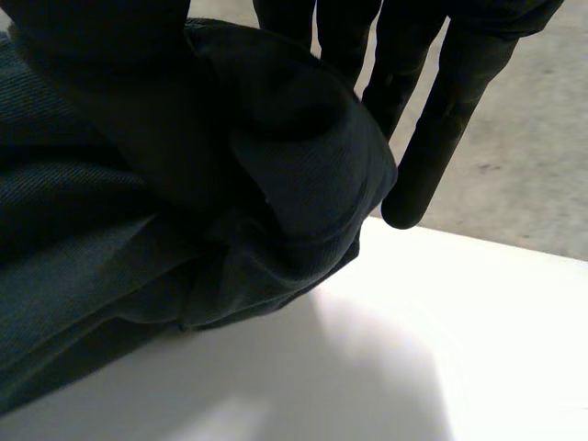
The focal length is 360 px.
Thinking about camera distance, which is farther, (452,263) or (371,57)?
(371,57)

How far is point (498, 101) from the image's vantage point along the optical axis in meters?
0.51

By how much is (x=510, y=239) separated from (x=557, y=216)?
69 mm

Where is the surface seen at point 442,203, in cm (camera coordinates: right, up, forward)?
(23.5, 2.2, 55.9)

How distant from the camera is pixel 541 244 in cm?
53.3

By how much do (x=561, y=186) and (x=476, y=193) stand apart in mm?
111

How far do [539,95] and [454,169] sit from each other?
0.14 metres

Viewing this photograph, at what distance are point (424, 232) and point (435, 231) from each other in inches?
1.71

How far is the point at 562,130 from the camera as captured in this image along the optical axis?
0.49 meters

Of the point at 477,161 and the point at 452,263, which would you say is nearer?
the point at 452,263

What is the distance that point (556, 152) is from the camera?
0.50 metres

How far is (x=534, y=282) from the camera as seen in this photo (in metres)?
0.38

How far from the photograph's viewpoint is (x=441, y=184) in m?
0.55

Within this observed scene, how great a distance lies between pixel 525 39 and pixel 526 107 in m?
0.09

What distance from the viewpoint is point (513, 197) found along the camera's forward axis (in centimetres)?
53.0

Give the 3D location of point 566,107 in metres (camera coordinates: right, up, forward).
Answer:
(0.376, 0.151, 0.489)

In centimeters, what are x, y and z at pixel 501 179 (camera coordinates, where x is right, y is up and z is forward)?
(31.0, 5.6, 53.0)

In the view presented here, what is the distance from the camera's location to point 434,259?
403mm

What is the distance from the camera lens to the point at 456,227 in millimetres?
561
